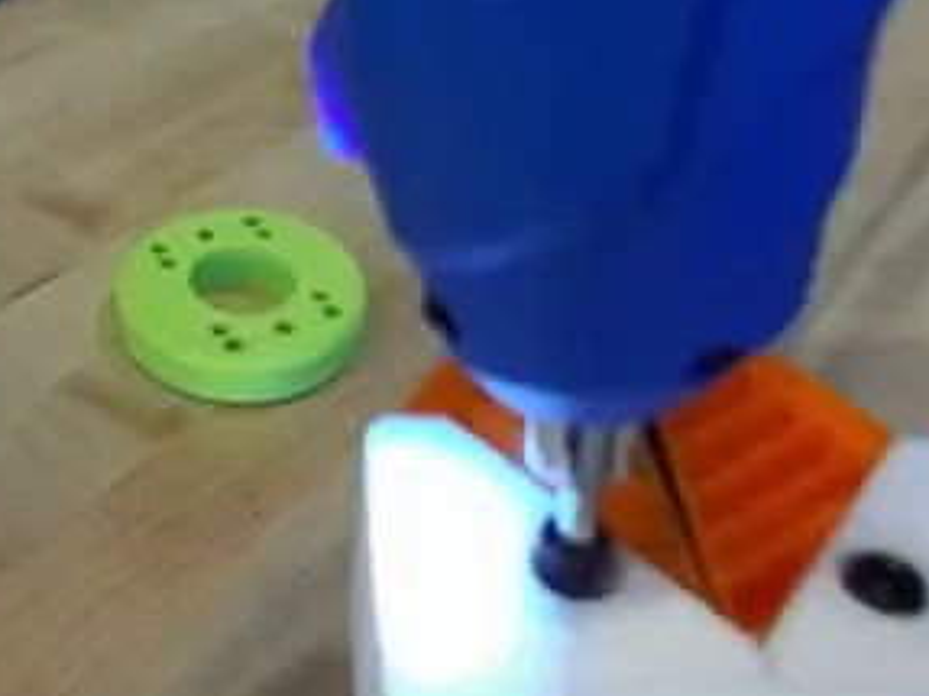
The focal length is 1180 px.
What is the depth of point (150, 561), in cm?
34.2
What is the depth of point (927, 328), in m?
0.451
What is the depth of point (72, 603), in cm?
32.9
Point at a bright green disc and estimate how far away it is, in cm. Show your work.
Pixel: (241, 286)
Edges: (114, 307), (364, 307)
Size in the image = 364 - 114 = 250 px
Physical size ~ 8.5 cm
Distance from the camera = focal length * physical size / size in the image = 1180 * 8.5 / 250 = 40.1 cm
